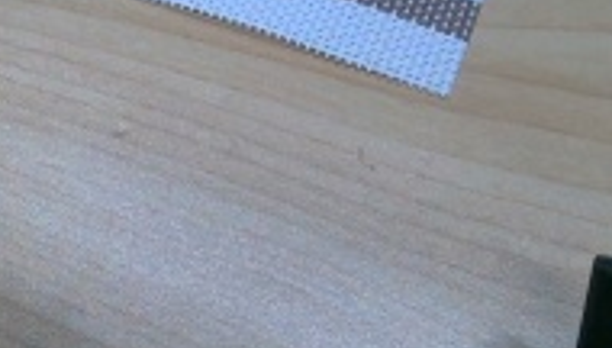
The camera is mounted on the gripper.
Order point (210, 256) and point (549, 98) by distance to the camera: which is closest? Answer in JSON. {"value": "point (210, 256)"}
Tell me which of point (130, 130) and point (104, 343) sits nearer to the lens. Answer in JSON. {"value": "point (104, 343)"}
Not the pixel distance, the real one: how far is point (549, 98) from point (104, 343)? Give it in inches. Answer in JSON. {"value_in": 3.6}
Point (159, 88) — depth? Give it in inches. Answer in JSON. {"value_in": 5.0}
